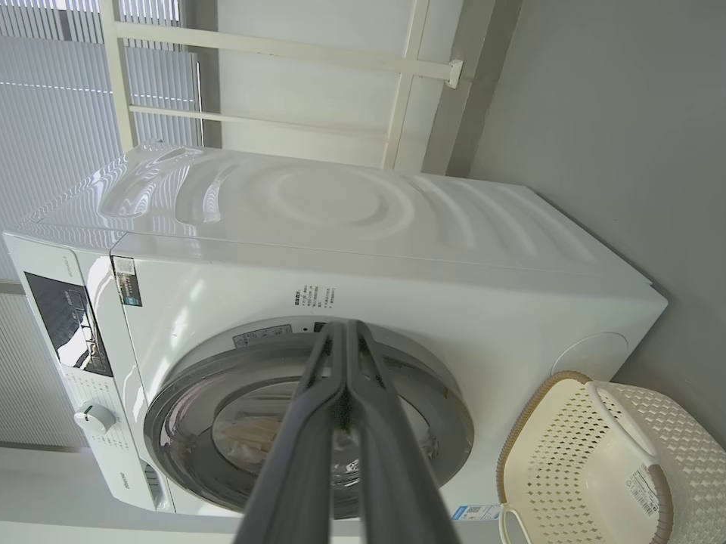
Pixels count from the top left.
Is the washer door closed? Yes, it looks closed.
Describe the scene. The view is turned on its side and shows a white front-loading washing machine with a round, dark-rimmed door. A cream perforated basket sits on the grey floor in front of it. Window blinds and a pale metal frame are visible behind the machine.
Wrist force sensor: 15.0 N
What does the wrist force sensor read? The wrist force sensor reads 15.0 N.
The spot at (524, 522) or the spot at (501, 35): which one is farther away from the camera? spot at (501, 35)
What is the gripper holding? The gripper does not appear to be holding anything.
